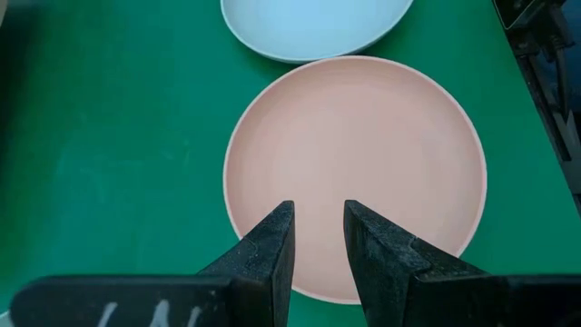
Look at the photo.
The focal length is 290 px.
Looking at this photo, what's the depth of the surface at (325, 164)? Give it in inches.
10.0 inches
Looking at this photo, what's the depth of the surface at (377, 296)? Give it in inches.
3.0 inches
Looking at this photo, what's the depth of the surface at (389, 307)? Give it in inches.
2.7 inches
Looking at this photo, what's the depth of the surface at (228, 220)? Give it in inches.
10.1 inches
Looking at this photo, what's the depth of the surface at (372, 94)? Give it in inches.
10.3 inches
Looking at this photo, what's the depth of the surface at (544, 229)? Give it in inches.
8.6 inches
